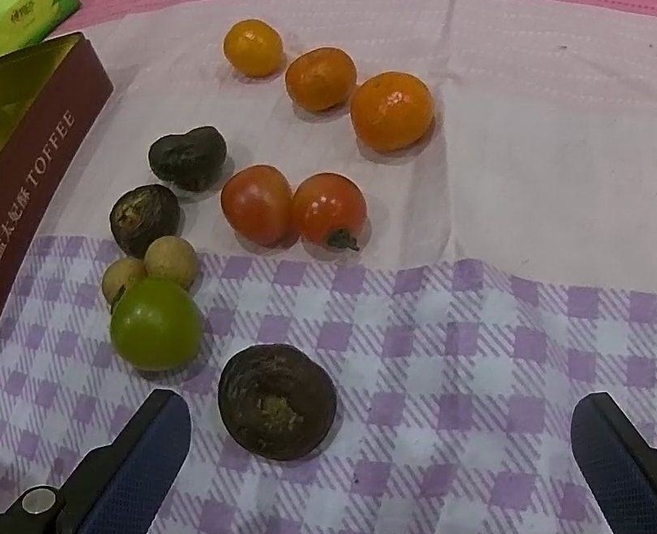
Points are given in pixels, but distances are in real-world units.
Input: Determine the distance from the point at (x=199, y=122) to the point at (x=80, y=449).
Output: 19.2 centimeters.
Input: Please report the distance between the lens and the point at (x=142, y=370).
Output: 18.9 centimeters.
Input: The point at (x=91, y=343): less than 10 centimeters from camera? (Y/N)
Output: N.
